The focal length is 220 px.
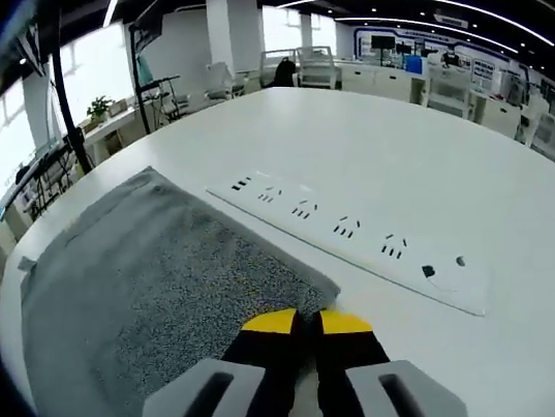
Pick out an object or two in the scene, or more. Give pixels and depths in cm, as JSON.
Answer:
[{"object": "white power strip", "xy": [357, 235], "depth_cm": 16.4}, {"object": "towel", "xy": [134, 292], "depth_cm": 13.7}]

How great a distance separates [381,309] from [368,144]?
0.811ft

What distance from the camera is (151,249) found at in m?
0.17

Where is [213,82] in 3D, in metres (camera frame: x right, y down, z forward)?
(-0.980, -1.830, 2.729)

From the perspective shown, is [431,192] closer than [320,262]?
No

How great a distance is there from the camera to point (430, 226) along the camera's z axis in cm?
15.8

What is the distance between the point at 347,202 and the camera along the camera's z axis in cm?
19.6

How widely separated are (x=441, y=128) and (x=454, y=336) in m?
0.43

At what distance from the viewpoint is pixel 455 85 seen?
1301 millimetres

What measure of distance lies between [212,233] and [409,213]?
0.579ft

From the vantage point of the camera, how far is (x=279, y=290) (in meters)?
0.13

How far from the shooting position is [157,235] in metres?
0.19

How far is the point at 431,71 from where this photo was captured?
142.6cm

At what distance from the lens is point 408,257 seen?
139mm

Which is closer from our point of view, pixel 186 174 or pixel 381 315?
pixel 381 315

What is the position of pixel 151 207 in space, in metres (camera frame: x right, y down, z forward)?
(-0.149, -0.002, 0.227)

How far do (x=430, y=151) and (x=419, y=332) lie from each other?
277 mm

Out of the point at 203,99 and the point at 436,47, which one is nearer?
the point at 203,99
